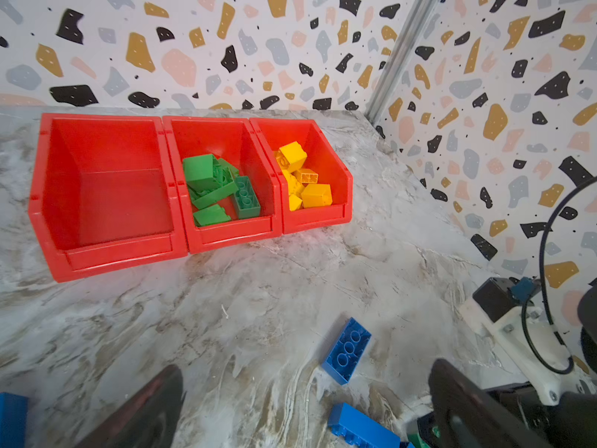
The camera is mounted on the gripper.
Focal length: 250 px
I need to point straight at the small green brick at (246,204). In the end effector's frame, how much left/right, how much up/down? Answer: 0.081 metres left; 0.036 metres down
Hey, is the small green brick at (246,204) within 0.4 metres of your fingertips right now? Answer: Yes
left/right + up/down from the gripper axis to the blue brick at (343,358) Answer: 0.047 metres right; 0.159 metres down
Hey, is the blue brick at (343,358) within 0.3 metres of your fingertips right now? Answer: Yes
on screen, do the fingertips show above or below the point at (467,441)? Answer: Above
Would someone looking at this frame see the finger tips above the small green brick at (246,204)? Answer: No
